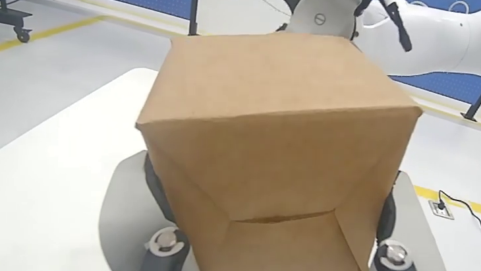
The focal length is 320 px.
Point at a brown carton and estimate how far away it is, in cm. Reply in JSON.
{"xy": [275, 119], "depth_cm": 8.8}
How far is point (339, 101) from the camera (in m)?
0.092
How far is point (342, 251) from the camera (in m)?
0.122
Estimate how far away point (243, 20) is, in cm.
296.2
